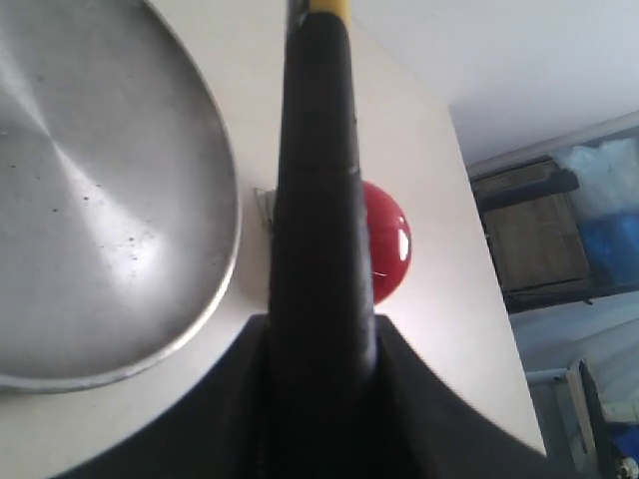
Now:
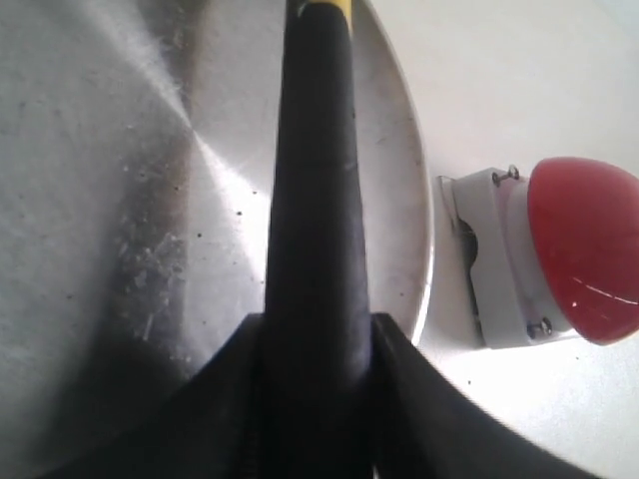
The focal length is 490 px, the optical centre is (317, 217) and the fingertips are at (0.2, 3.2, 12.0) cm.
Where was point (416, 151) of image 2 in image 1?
[230, 165]
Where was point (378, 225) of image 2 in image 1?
[200, 216]
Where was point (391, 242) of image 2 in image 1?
[209, 228]
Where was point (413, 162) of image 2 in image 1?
[228, 173]
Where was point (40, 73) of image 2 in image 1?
out of view
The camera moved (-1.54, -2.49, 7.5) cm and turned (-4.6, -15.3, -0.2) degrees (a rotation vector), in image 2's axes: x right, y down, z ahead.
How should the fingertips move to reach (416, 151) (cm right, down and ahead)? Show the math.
Same point in image 1: (230, 165)
Lens distortion: small
Corrected for the turn = (230, 165) rotated by (4.6, 15.3, 0.2) degrees = (362, 125)
Disparity in x = 362 - 416 = -54 px
Pixels from centre = 362 - 317 = 45 px
Depth = (focal length * move right - pixels from centre * move ahead) / disparity = (490 * (-1.54) - 45 * 7.5) / (-54) = (-754.6 - 337.5) / (-54) = -1092.1 / (-54) = 20.2 cm
Right of the camera = (x - centre x) * depth / focal length = (416 - 317) * 20.2 / 490 = 4.1 cm
Down from the camera = (y - centre y) * depth / focal length = (151 - 217) * 20.2 / 490 = -2.7 cm
Offset = (right, down, depth) - fingertips = (4.1, -2.7, 20.2) - (0.2, 3.2, 12.0) = (3.9, -5.9, 8.2) cm
Between the fingers? no
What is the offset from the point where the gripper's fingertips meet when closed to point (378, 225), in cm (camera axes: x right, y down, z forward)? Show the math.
Same point in image 1: (200, 216)
Lens distortion: small
Corrected for the turn = (200, 216) rotated by (4.6, 15.3, 0.2) degrees = (333, 177)
Disparity in y = 177 - 225 = -48 px
Pixels from centre = 177 - 217 = -40 px
Depth = (focal length * move down - pixels from centre * move ahead) / disparity = (490 * (-2.49) - (-40) * 7.5) / (-48) = (-1220.1 - (-300)) / (-48) = -920.1 / (-48) = 19.2 cm
Right of the camera = (x - centre x) * depth / focal length = (378 - 317) * 19.2 / 490 = 2.4 cm
Down from the camera = (y - centre y) * depth / focal length = (225 - 217) * 19.2 / 490 = 0.3 cm
Offset = (right, down, depth) - fingertips = (2.4, 0.3, 19.2) - (0.2, 3.2, 12.0) = (2.2, -2.9, 7.2) cm
Between the fingers? no
